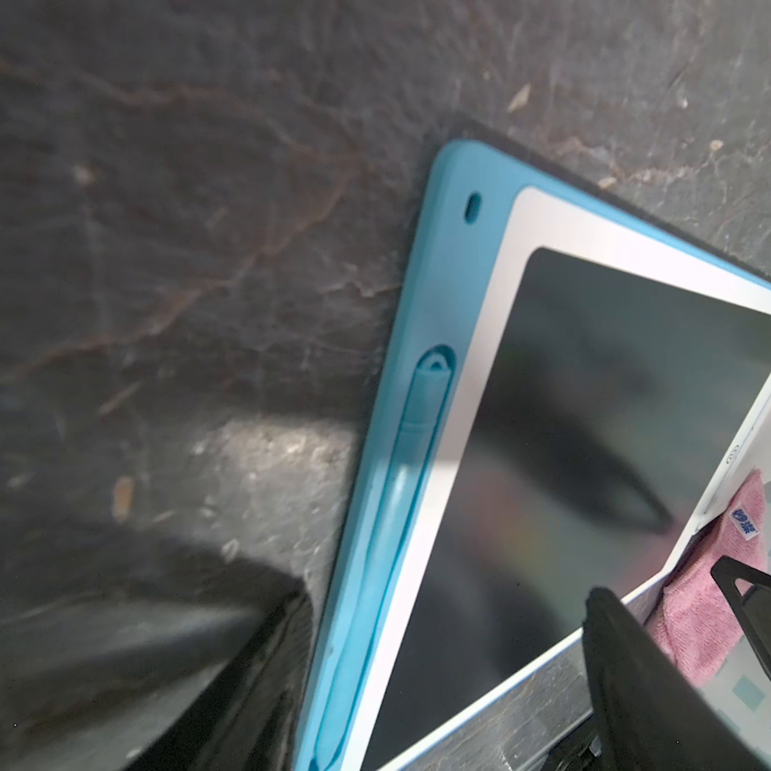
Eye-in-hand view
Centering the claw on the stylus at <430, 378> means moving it 0cm to the left and 5cm up.
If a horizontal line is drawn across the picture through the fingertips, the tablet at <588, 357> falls above it.
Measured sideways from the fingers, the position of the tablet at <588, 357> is 4cm to the right.
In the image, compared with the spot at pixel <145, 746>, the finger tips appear higher.
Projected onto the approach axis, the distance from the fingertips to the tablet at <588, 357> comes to 4cm.
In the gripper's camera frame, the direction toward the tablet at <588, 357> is up.
